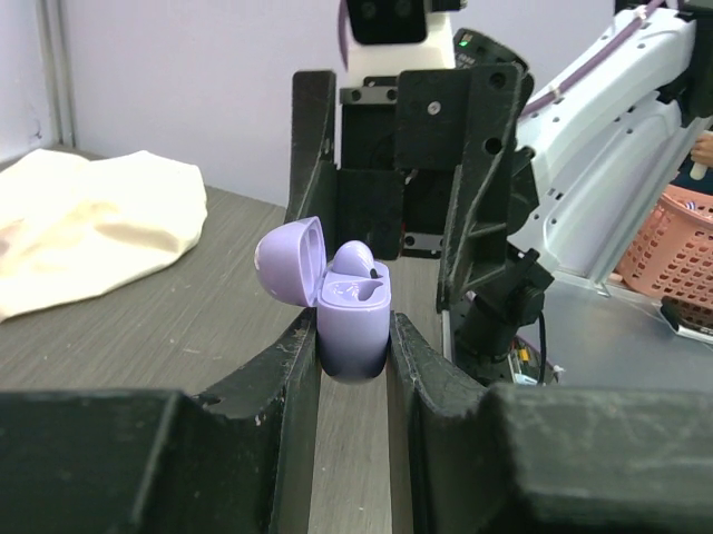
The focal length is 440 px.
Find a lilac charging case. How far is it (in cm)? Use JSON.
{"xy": [352, 303], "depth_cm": 11.5}
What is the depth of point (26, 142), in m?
0.737
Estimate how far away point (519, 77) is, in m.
0.195
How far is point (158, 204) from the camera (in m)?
0.573
